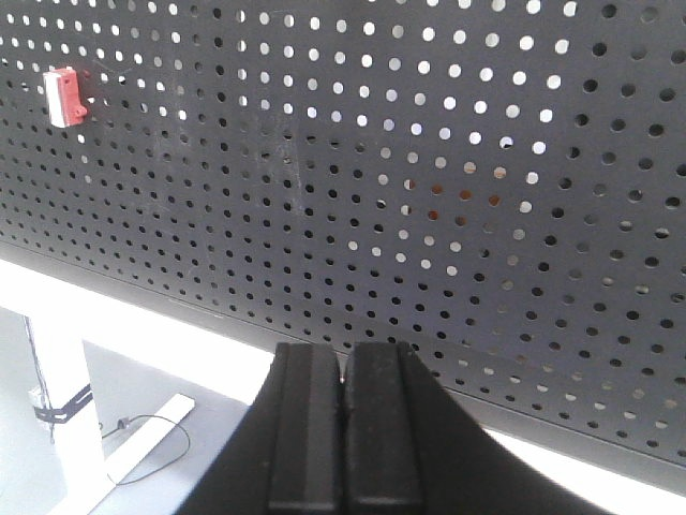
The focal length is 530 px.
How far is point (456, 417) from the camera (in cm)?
8.2
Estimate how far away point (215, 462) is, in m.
0.07
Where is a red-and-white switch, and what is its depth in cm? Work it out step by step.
Pixel: (64, 96)
Opposite edges: (58, 69), (71, 125)
Apparent size = √((71 − 58)² + (125 − 69)²) = 57 px
True size ≈ 3.8 cm
Distance = focal length × true size ÷ apparent size = 530 × 3.8 ÷ 57 = 35.3 cm
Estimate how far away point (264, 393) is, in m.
0.09
